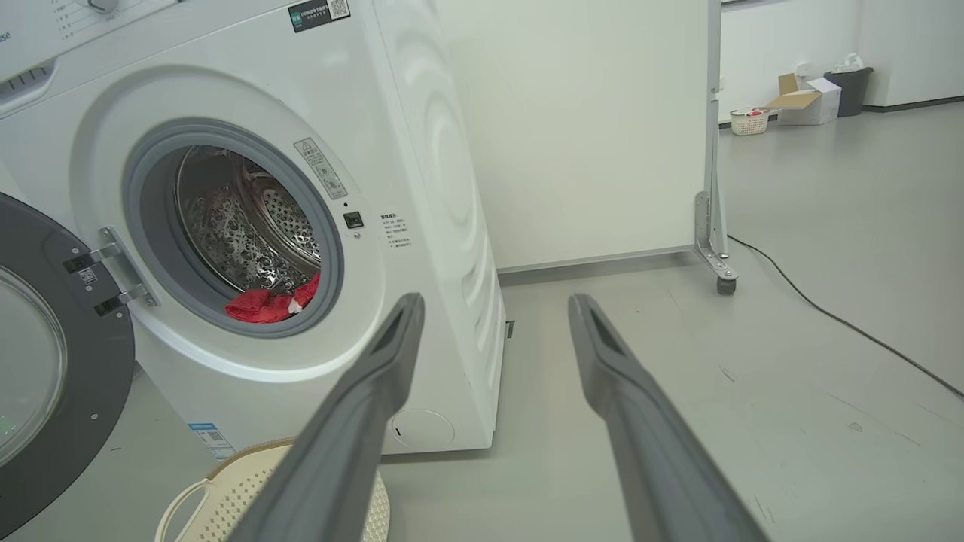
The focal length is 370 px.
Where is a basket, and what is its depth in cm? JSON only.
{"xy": [232, 484], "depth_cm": 58.0}
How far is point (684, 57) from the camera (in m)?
0.780
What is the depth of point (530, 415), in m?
0.709
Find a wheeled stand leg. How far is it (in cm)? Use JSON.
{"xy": [704, 251], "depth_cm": 98.0}
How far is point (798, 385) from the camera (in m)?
0.621
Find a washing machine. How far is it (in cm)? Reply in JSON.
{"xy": [239, 151], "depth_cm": 44.9}
